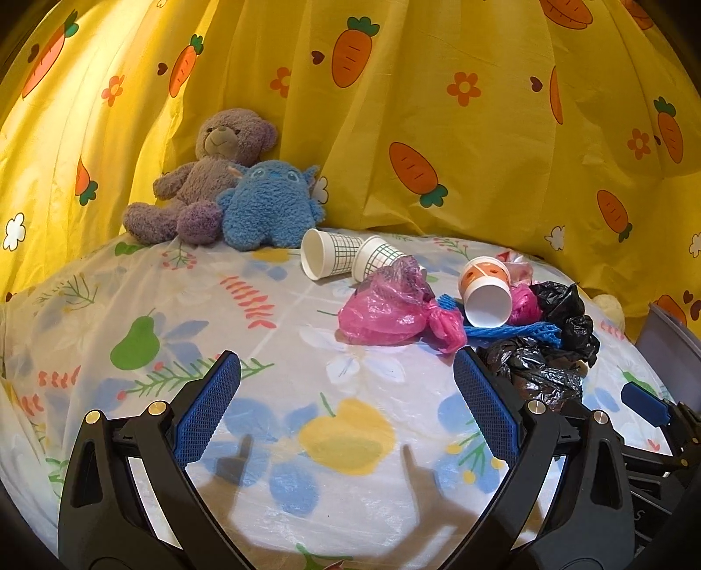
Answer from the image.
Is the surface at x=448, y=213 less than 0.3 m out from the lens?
No.
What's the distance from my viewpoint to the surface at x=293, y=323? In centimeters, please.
26.9
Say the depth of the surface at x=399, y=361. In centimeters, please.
23.1
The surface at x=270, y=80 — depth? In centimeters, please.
48.5
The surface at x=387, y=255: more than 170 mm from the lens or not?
Yes.
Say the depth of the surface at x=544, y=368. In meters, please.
0.165
